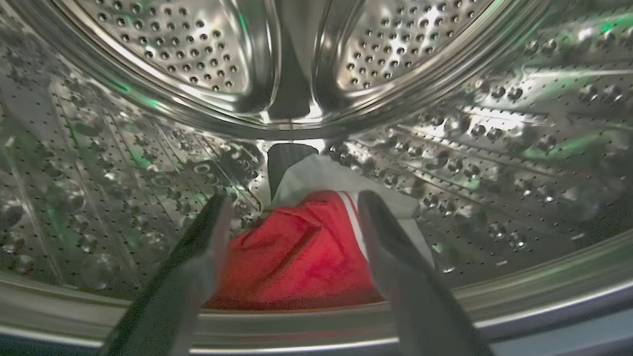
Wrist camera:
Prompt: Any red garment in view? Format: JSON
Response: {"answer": true}

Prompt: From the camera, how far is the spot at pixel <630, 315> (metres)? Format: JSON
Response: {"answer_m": 0.143}

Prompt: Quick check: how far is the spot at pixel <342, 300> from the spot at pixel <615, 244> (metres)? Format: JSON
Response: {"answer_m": 0.152}

